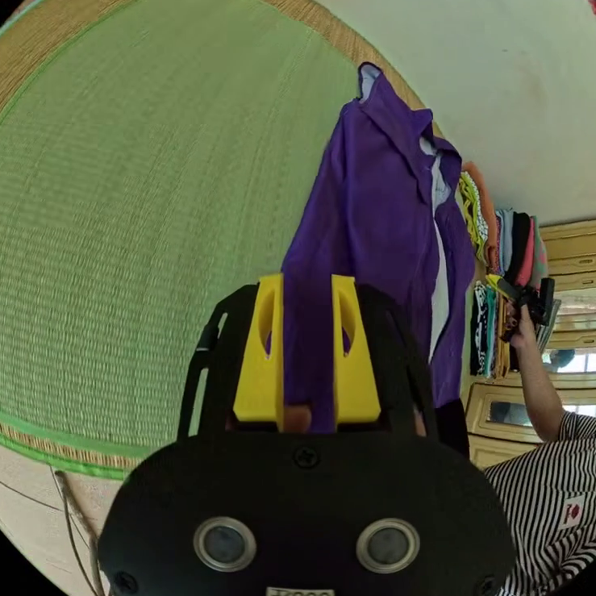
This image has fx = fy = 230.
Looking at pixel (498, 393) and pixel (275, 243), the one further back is pixel (498, 393).
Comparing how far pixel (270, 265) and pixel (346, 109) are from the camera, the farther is pixel (346, 109).
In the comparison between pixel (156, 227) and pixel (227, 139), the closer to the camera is pixel (156, 227).
